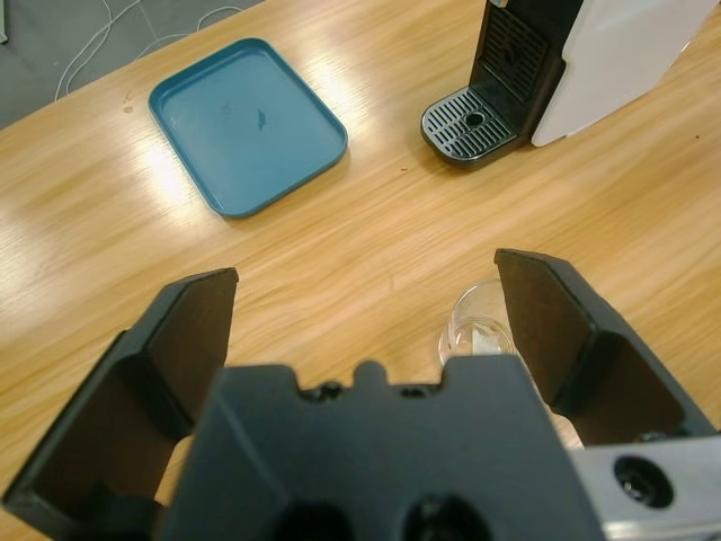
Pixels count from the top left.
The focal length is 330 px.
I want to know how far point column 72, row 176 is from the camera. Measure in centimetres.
39.4 cm.
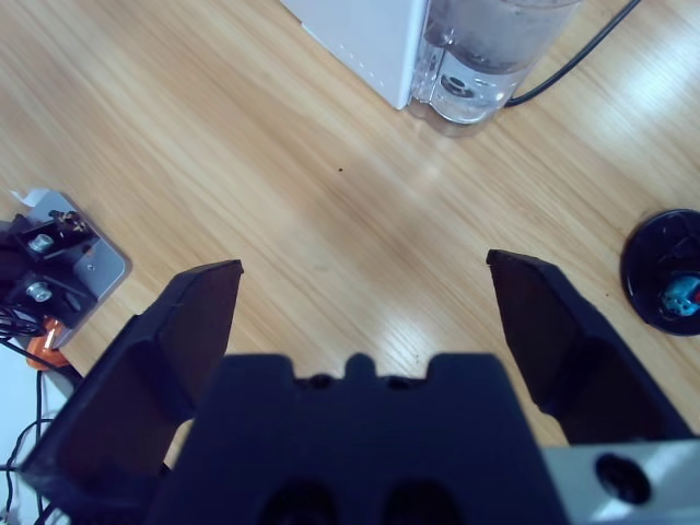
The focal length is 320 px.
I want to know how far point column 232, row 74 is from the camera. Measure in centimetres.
30.4 cm.
